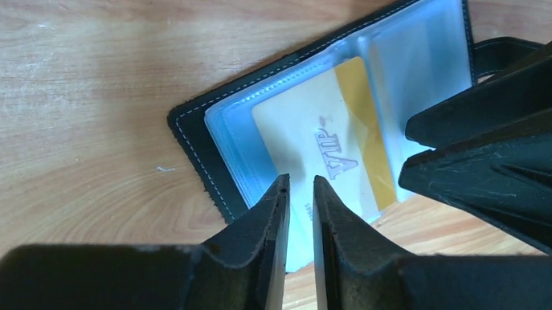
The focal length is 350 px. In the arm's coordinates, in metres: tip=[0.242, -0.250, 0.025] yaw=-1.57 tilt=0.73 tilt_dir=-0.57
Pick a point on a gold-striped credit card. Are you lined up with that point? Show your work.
Gold-striped credit card: pixel (326, 138)
Going straight down, the gripper lands at: (292, 175)
Error right in the picture ≈ 0.017 m
Error up in the picture ≈ 0.015 m
Picture right, in the arm's axes = (cos(yaw), sin(yaw)) = (cos(-1.57), sin(-1.57)) = (0.001, -1.000)
Picture up, in the arm's axes = (-sin(yaw), cos(yaw)) = (1.000, 0.001)
Move = error right * picture right + error up * picture up = 0.017 * (0.001, -1.000) + 0.015 * (1.000, 0.001) = (0.015, -0.017) m
New position = tip + move = (0.242, -0.250) + (0.015, -0.017) = (0.257, -0.267) m
Distance to move = sqrt(0.015^2 + (-0.017)^2) = 0.023 m
Lined up (within 0.02 m)? 0.023 >= 0.02, so no
